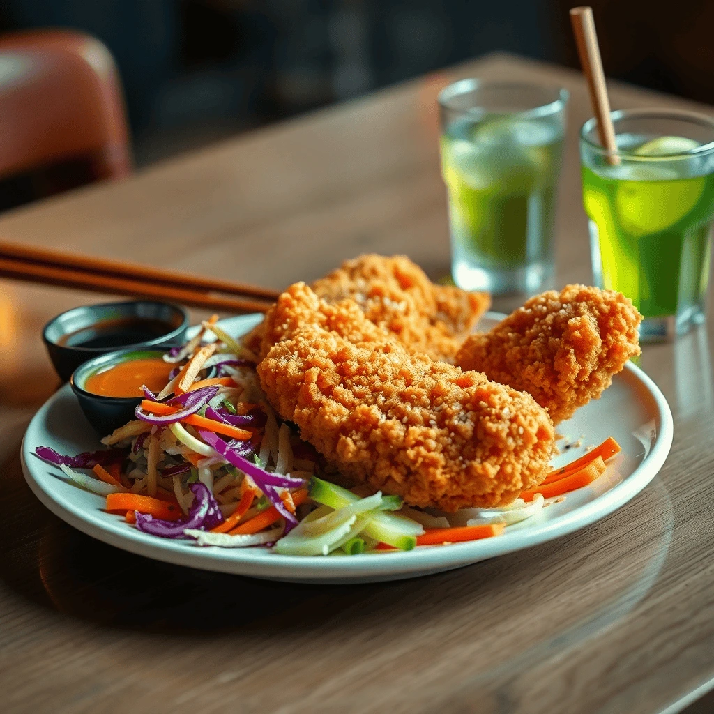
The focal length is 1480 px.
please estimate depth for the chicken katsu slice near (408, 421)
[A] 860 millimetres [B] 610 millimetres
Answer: B
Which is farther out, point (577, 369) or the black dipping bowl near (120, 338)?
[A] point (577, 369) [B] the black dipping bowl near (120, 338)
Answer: B
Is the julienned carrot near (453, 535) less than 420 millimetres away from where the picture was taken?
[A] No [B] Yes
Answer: A
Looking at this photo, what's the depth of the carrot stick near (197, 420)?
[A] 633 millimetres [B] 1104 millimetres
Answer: A
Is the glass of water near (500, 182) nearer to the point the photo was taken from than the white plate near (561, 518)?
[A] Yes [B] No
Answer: B
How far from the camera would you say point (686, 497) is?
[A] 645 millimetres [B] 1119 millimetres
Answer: A
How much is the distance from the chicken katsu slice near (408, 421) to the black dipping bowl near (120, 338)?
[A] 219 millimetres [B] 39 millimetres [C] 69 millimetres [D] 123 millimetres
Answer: A
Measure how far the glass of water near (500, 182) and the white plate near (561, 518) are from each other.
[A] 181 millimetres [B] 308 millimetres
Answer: B
